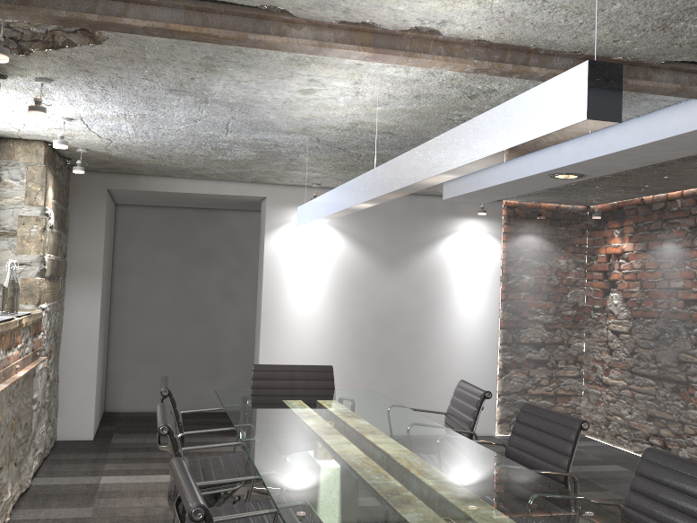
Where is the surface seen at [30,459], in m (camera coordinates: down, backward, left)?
(1.19, -4.88, 1.92)

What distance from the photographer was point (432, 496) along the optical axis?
2291 mm

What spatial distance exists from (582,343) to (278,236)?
265 centimetres

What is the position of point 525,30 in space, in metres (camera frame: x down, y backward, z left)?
(-0.75, -2.54, -0.57)

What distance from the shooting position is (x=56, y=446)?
242 inches

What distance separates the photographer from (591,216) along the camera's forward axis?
18.9 ft

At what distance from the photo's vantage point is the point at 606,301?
5.52m

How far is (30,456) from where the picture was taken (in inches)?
193

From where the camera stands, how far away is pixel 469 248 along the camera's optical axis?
23.6 feet

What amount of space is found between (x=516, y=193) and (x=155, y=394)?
420cm

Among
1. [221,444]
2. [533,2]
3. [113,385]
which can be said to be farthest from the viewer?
[113,385]

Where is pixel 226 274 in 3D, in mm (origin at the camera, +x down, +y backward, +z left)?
(125, -8039, 1229)

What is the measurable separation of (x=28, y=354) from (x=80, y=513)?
923 millimetres

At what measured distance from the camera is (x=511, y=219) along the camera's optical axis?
7074 millimetres

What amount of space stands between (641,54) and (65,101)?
2.69 meters

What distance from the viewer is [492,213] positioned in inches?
286

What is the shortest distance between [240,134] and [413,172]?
7.57 feet

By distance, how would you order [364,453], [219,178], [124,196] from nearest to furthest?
[364,453]
[219,178]
[124,196]

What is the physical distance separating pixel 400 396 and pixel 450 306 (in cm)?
92

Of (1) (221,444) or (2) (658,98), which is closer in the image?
(1) (221,444)

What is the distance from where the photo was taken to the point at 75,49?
9.87 ft

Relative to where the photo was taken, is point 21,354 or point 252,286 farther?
point 252,286
